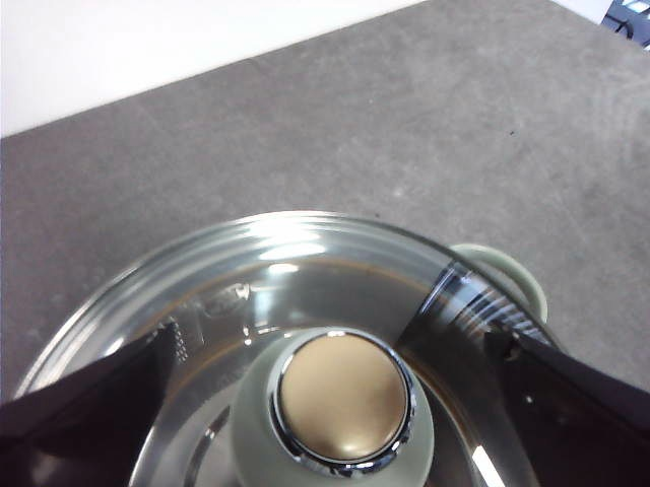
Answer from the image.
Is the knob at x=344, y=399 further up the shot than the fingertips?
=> no
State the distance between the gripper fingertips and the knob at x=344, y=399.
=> 2.4 cm
